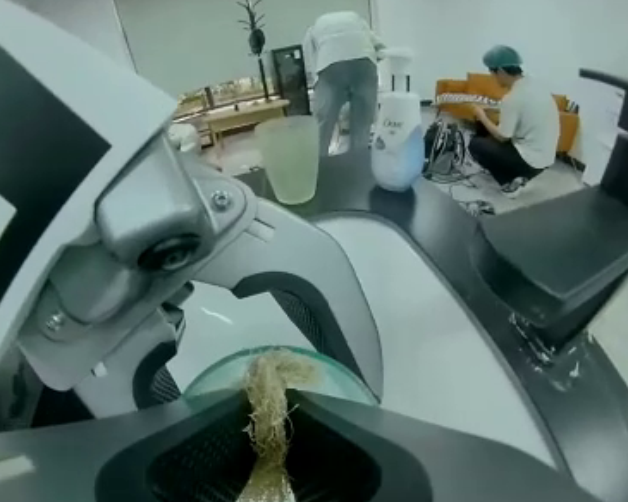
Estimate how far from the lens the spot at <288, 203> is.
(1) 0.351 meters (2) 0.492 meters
(1) 0.351 meters
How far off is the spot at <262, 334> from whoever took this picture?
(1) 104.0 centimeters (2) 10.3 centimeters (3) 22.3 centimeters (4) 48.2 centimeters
(3) 22.3 centimeters
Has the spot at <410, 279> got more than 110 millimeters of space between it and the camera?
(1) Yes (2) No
(1) Yes
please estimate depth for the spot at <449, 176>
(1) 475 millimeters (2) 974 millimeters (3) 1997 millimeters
(3) 1997 millimeters
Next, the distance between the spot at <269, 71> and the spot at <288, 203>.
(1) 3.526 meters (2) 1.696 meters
(1) 3.526 meters
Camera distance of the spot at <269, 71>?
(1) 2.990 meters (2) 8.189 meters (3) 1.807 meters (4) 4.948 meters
(1) 2.990 meters
